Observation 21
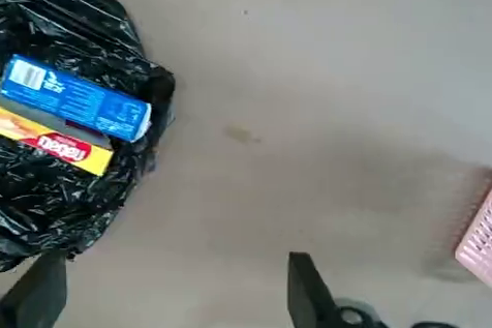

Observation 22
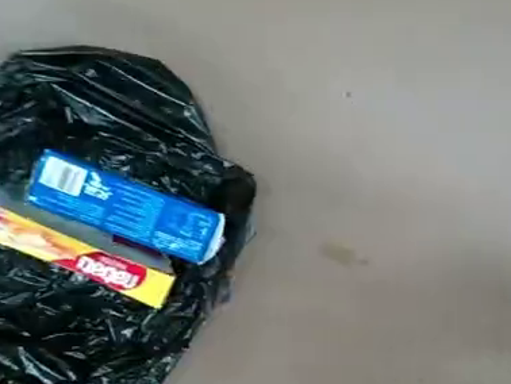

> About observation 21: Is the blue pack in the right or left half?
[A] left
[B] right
[A]
